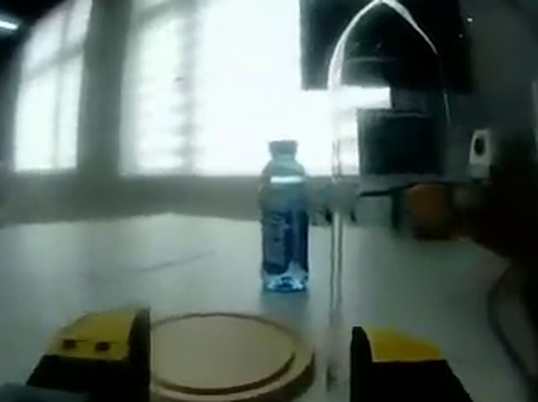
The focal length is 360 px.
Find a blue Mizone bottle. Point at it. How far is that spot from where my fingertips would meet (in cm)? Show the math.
Where the fingertips would meet: pixel (253, 306), depth ~ 12.4 cm
Blue Mizone bottle: pixel (282, 188), depth ~ 48.0 cm
Ahead = object depth - fingertip depth = 48.0 - 12.4 = 35.6 cm
Right of the fingertips ~ 3.2 cm
Down from the fingertips ~ -2.5 cm
Distance = sqrt(ahead**2 + right**2 + down**2) = sqrt(35.6**2 + 3.2**2 + (-2.5)**2) = 35.8 cm
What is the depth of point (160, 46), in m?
2.31
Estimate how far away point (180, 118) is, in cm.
215.1
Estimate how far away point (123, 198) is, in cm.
244.2
